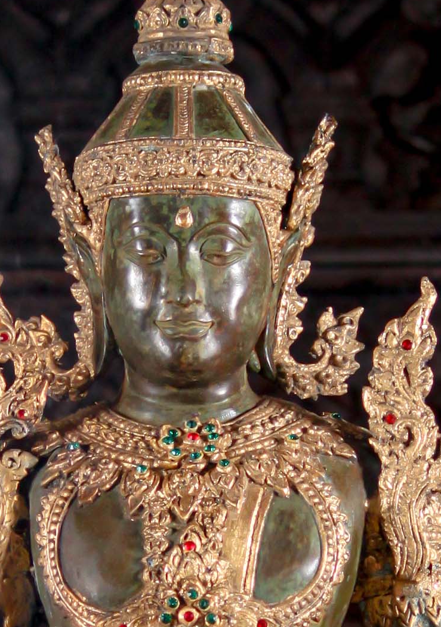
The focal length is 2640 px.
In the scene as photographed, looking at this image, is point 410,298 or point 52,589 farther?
point 410,298

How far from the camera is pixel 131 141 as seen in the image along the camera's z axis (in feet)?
15.8

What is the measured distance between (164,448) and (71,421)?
0.27 m

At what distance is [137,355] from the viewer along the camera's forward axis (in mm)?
4840

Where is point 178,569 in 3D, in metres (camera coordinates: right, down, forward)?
(-0.07, 0.45, 4.65)

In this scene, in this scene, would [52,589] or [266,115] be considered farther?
[266,115]

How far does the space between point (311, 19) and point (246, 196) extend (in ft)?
3.87

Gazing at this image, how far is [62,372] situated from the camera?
16.2 feet

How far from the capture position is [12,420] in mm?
4823

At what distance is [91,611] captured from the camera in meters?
4.69

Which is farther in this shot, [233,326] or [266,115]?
[266,115]

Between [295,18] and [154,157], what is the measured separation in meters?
1.22

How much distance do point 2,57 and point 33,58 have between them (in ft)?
0.23

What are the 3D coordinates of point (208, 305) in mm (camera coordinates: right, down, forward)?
(-22, -14, 4776)

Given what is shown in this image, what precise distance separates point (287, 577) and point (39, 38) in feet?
5.62

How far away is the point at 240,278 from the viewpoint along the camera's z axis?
4.81 meters

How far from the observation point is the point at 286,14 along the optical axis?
591 centimetres

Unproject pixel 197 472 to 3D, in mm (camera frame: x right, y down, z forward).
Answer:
(-42, 287, 4769)

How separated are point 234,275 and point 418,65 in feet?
4.22

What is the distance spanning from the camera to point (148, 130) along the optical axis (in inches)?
190

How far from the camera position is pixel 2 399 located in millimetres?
4824
